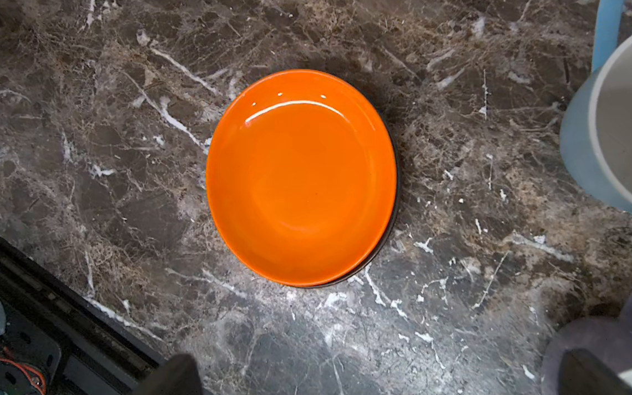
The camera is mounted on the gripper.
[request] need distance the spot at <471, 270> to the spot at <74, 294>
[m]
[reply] around 0.370m
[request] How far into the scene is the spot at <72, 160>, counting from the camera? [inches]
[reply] around 16.1in
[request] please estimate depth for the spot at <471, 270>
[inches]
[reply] around 10.3in
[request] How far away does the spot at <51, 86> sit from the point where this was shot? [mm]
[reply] around 417mm
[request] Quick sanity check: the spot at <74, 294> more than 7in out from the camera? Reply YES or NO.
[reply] YES
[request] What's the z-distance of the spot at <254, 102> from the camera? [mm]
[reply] around 301mm
